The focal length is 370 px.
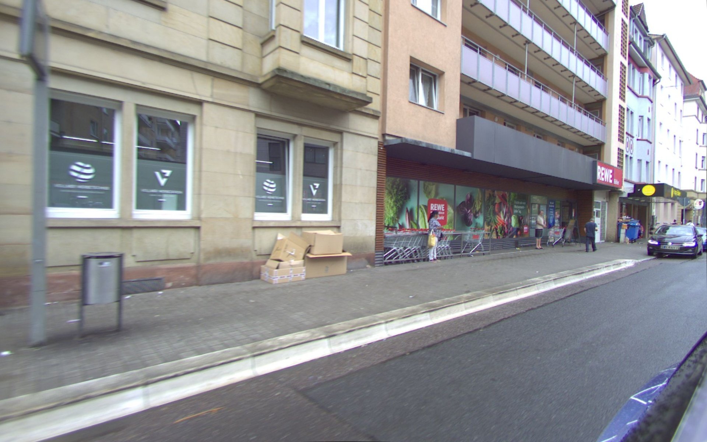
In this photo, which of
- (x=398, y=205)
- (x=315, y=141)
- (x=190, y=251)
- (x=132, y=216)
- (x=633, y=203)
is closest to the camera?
(x=132, y=216)

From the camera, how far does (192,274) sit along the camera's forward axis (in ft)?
22.1

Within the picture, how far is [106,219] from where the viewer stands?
19.1 ft

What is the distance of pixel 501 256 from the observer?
41.5 feet

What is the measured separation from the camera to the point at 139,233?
6.18 m

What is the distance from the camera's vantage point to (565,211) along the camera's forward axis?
907 inches

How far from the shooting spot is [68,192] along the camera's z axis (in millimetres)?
5794

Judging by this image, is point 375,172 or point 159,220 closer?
point 159,220

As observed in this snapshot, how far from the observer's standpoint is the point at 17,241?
16.9ft

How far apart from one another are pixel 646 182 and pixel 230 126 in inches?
1060

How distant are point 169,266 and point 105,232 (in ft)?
3.71

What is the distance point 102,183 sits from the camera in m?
6.11

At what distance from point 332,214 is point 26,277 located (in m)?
5.79

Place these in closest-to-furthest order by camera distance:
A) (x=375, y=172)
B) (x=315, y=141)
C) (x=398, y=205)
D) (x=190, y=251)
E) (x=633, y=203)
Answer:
1. (x=190, y=251)
2. (x=315, y=141)
3. (x=375, y=172)
4. (x=398, y=205)
5. (x=633, y=203)

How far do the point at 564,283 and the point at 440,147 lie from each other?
182 inches

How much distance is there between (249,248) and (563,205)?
64.2 feet

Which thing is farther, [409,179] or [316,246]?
[409,179]

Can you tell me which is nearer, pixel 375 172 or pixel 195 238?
pixel 195 238

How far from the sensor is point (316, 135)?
8.53m

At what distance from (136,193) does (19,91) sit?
204 centimetres

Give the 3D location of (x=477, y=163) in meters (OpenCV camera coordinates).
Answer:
(4.62, -1.83, 13.10)

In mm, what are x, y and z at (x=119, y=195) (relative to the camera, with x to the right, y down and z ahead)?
(-3866, -347, 6170)

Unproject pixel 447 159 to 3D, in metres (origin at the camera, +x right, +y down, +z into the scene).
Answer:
(3.28, -1.84, 12.21)
